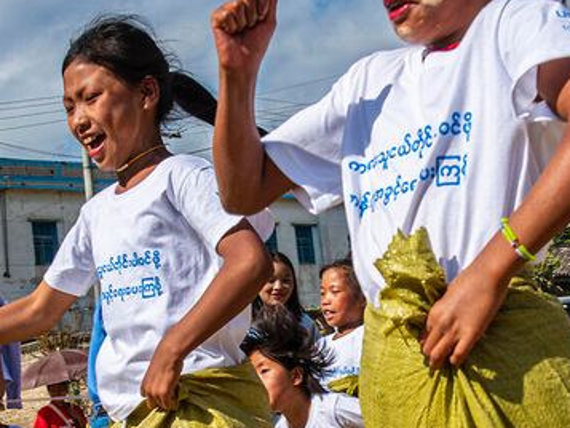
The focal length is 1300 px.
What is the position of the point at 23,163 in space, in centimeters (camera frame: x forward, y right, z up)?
(3595, -732, 141)

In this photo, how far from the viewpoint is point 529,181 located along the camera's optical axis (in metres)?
2.37

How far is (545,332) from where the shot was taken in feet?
7.45

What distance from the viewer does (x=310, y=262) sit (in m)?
41.3

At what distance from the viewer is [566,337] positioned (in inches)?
91.1

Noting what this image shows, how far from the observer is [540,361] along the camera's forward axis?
2.23 meters

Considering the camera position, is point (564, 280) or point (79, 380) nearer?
point (79, 380)

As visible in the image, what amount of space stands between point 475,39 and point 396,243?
412 millimetres

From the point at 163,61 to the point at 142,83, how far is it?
0.12 m

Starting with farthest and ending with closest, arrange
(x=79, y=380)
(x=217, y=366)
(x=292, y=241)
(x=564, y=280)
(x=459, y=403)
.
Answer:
(x=292, y=241), (x=564, y=280), (x=79, y=380), (x=217, y=366), (x=459, y=403)

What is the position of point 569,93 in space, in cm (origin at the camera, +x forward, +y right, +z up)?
(222, 47, 20)

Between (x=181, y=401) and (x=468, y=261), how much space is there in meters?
1.05

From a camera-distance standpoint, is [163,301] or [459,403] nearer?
[459,403]

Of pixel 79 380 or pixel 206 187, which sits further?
pixel 79 380

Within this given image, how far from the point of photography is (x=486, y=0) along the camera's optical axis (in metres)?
2.52

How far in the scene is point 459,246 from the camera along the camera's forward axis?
7.72ft

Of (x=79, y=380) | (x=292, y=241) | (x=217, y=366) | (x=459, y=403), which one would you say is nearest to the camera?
(x=459, y=403)

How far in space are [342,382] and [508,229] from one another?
9.05 feet

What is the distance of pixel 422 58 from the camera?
2540mm

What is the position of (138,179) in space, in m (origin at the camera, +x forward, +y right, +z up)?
(3.51, -0.40, 0.09)

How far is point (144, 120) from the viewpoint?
142 inches

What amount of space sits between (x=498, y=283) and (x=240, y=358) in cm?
129

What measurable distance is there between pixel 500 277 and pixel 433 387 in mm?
240
